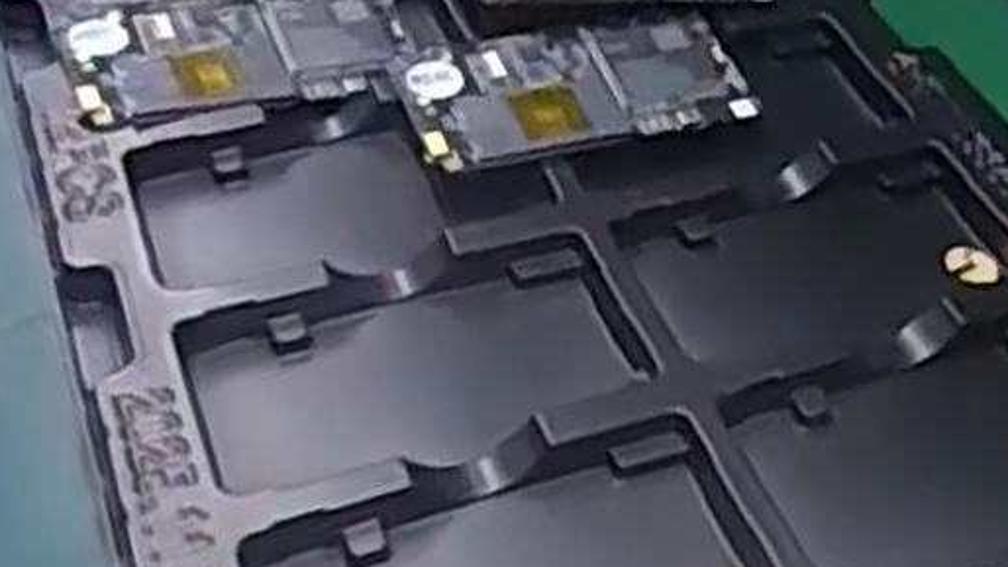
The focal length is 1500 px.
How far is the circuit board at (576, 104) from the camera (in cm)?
55.2
